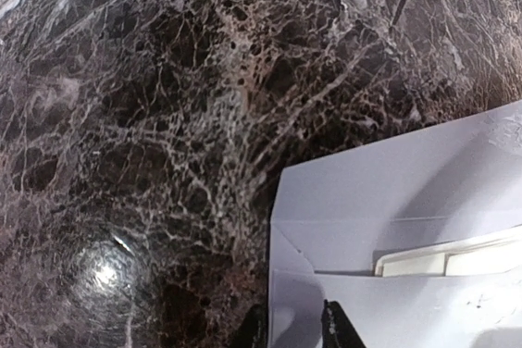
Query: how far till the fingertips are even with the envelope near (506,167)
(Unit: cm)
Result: 4.4
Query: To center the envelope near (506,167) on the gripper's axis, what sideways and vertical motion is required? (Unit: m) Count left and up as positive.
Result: [-0.095, 0.030]
